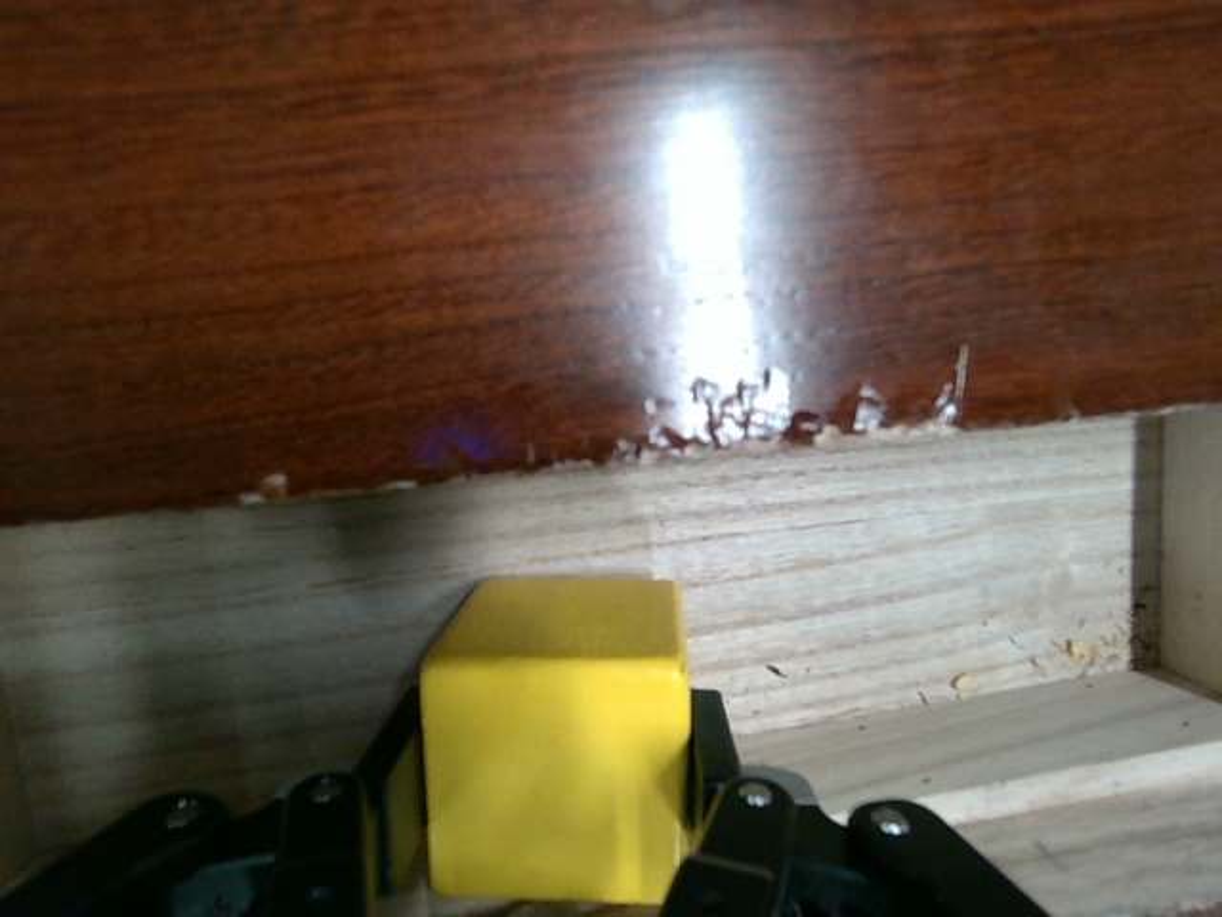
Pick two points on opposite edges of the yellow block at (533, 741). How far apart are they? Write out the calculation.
Physical size ≈ 4.7 cm
Edge pixels: (424, 741), (686, 741)
Size in the image = 686 − 424 = 262 px
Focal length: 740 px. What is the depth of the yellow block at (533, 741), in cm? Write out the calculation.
Depth = focal length × physical size ÷ size in the image = 740 × 4.7 ÷ 262 = 13.3 cm
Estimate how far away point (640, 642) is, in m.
0.141
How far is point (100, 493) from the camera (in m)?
0.086
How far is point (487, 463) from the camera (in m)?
0.093
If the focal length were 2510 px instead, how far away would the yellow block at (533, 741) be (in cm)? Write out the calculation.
Depth = focal length × physical size ÷ size in the image = 2510 × 4.7 ÷ 262 = 45.0 cm
